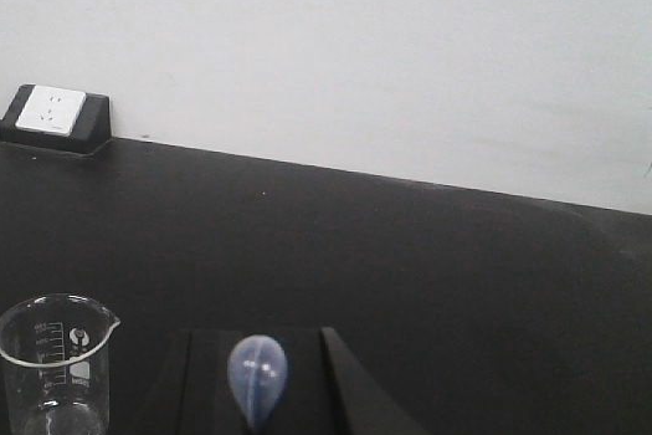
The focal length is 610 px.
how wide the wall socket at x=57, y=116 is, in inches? A grasp on the wall socket at x=57, y=116 requires a jaw opening of about 3 inches.
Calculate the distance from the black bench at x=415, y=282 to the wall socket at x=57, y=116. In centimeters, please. The straight-line distance between the black bench at x=415, y=282 and the wall socket at x=57, y=116 is 59 centimeters.
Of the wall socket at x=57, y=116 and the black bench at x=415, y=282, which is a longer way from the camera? Given the wall socket at x=57, y=116 and the black bench at x=415, y=282, the farther one from the lens is the wall socket.
